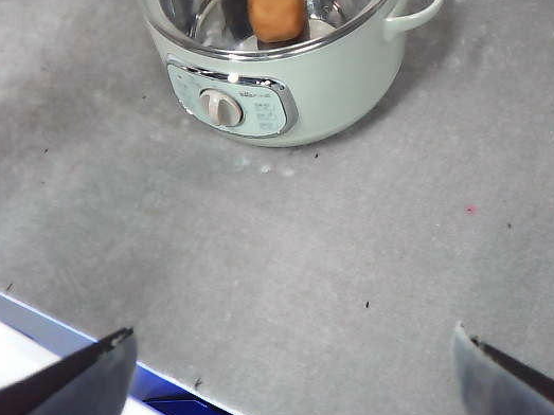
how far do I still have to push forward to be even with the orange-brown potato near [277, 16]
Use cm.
37.1 cm

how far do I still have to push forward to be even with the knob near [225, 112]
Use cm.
31.4 cm

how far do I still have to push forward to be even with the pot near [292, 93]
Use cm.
30.2 cm

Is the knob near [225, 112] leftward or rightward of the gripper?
left

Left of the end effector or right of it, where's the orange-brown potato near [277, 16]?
left

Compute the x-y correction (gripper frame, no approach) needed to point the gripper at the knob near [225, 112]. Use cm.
left by 6.7 cm; up by 3.2 cm

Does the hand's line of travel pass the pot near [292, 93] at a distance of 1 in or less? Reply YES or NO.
NO

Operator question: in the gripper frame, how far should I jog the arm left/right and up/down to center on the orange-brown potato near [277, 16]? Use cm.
left by 2.3 cm; up by 11.2 cm

